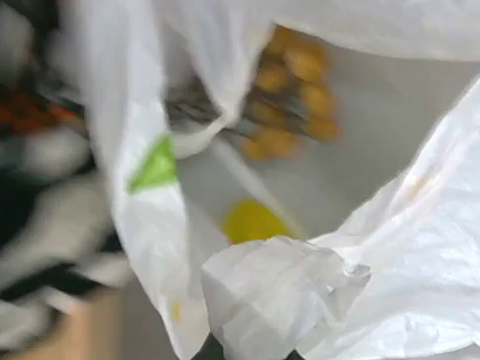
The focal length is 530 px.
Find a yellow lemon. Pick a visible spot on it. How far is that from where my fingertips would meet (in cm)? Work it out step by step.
Where the fingertips would meet: at (250, 317), depth ≈ 14.9 cm
Yellow lemon: at (256, 220), depth ≈ 43.3 cm
Forward = object depth - fingertip depth = 43.3 - 14.9 = 28.4 cm
Right of the fingertips ≈ -0.2 cm
Down from the fingertips ≈ -4.5 cm
Total distance = √(forward² + right² + down²) = √(28.4² + (-0.2)² + (-4.5)²) = 28.8 cm
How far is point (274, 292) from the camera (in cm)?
12.2
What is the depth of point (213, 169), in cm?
43.3
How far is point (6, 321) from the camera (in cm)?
40.7
